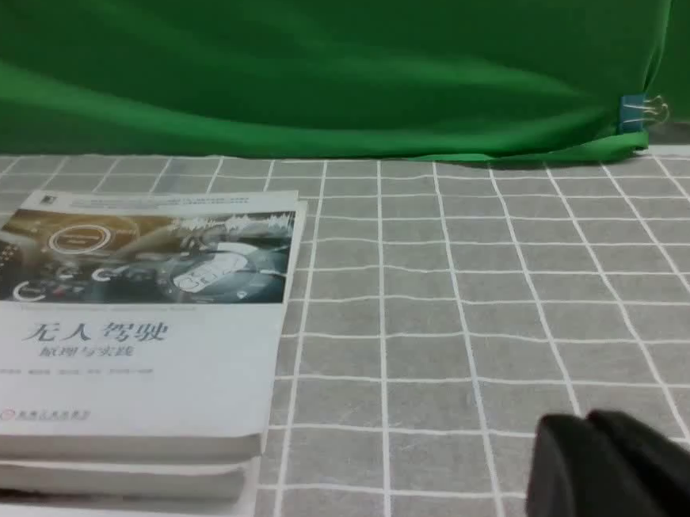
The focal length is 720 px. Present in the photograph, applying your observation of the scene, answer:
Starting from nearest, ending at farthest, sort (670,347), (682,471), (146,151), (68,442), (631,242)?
(682,471)
(68,442)
(670,347)
(631,242)
(146,151)

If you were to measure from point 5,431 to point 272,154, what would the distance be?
37.6cm

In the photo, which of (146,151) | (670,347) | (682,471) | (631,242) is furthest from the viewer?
(146,151)

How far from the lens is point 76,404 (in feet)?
1.032

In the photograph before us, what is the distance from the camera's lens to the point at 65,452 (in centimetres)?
29.3

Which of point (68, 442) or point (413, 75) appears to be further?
point (413, 75)

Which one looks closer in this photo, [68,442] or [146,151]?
[68,442]

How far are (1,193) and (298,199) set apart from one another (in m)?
0.237

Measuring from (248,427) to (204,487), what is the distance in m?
0.213

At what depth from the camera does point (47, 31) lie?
582 mm

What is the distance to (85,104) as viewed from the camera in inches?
23.87

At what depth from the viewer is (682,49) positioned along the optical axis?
1.955 feet

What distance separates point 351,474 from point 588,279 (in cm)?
22.1

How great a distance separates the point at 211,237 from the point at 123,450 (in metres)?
0.186

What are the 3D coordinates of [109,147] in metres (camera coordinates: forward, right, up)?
(0.623, -0.205, 0.096)

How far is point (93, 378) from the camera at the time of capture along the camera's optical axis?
331mm

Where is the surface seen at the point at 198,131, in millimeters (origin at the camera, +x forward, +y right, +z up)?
(618, -126, 110)

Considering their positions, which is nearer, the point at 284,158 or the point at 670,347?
the point at 670,347

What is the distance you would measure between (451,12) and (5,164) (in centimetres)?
39.3

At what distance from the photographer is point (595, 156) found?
0.615 meters

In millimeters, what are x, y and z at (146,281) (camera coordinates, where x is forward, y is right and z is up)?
(409, -114, -13)

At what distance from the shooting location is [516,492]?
1.009 feet

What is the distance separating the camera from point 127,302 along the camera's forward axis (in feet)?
1.282
